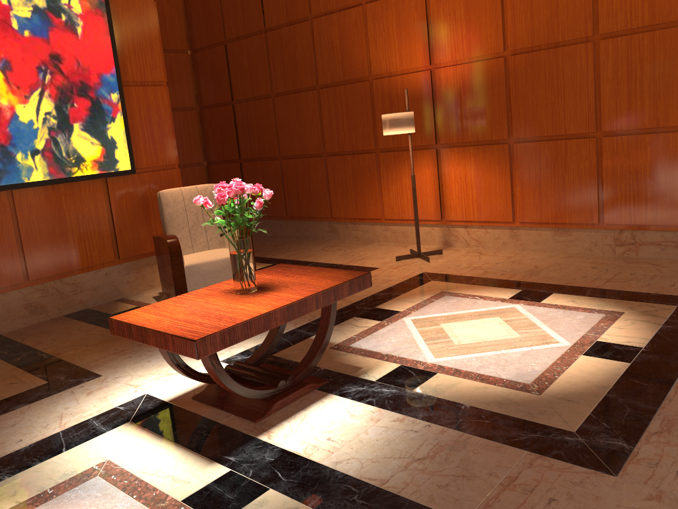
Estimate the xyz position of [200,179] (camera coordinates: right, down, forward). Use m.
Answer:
(-2.03, -0.75, 8.64)

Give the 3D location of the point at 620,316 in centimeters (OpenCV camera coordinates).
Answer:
(176, 53, 367)

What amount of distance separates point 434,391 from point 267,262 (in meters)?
3.76

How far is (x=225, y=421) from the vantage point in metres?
2.82

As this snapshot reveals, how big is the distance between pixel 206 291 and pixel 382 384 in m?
1.06

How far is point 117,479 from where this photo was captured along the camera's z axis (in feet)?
7.89

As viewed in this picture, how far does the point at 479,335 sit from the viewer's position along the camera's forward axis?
3603mm

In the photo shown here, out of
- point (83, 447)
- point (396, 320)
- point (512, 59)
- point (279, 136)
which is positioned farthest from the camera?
point (279, 136)

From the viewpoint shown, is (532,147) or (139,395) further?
(532,147)

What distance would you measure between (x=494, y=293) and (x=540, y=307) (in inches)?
19.0

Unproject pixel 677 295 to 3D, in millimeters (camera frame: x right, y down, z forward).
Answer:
(2278, 436, 3947)

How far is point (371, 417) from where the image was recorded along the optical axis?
106 inches

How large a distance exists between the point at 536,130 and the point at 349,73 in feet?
7.54

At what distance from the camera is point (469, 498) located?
2.05m

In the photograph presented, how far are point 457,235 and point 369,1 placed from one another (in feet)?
8.80

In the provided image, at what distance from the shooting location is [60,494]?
2.34 meters

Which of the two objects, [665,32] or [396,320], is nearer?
[396,320]

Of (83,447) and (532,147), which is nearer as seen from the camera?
(83,447)

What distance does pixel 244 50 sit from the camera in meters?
7.72

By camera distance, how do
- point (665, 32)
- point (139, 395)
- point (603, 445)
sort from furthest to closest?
1. point (665, 32)
2. point (139, 395)
3. point (603, 445)

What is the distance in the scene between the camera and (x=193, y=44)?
8.40m

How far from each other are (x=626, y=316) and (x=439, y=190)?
9.26ft

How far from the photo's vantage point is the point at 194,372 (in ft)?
9.79
